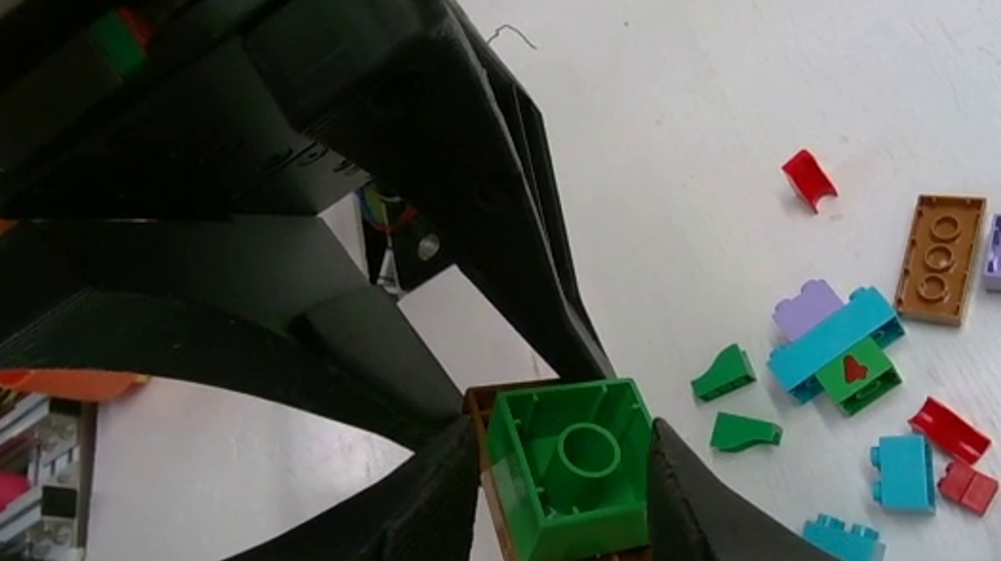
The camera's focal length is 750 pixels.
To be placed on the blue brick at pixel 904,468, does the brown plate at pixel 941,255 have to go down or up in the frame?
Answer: Down
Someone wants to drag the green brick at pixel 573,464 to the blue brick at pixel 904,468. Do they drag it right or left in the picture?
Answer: Right
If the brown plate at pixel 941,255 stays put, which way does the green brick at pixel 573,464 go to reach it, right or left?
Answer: Right
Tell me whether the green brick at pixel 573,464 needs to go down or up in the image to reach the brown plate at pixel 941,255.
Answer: Up
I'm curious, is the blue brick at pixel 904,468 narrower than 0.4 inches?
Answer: No
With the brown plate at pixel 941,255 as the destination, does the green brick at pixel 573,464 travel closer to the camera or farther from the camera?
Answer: Farther
